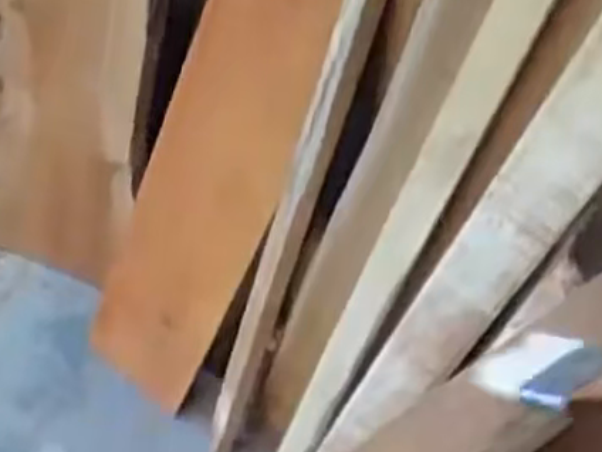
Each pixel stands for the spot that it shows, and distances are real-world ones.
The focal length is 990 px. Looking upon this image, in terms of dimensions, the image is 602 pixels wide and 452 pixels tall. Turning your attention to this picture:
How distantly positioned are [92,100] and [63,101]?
4.1 cm

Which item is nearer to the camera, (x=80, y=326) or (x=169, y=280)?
(x=169, y=280)

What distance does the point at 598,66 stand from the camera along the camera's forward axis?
2.142 ft

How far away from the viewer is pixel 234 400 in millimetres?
1201

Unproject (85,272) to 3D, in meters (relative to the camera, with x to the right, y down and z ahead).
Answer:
(-0.277, 0.059, 1.308)

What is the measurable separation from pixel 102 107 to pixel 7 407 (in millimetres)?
454

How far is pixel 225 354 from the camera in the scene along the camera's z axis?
123.7cm

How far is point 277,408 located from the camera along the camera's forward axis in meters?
1.229

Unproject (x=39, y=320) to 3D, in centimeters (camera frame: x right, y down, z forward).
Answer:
(-35.6, 12.8, 138.5)

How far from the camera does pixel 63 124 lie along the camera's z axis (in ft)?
3.850

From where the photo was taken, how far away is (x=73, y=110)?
45.48 inches

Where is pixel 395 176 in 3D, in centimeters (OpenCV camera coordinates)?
(8.3, -4.3, 86.6)

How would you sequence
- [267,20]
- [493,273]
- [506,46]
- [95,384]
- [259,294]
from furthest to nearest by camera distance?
[95,384]
[259,294]
[267,20]
[493,273]
[506,46]

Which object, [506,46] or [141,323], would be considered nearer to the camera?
[506,46]

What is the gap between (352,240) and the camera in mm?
963

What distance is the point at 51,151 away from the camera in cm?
120.5

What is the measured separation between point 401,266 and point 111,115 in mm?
412

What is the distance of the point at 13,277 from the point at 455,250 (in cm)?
78.7

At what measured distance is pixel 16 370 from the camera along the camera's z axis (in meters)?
1.359

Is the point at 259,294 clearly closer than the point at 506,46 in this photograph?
No

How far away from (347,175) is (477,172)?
0.575 ft

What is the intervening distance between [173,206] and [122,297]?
0.523 ft

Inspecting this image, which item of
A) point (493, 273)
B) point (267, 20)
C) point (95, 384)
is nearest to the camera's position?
point (493, 273)
